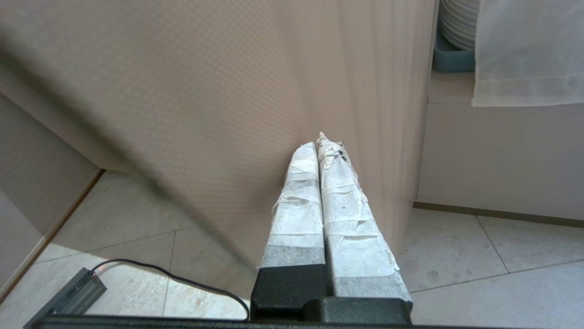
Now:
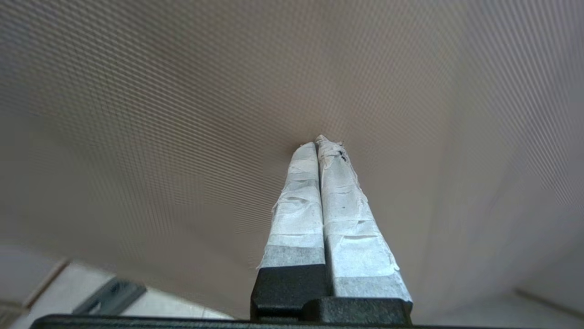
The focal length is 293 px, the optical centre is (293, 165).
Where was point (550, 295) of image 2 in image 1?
[439, 199]
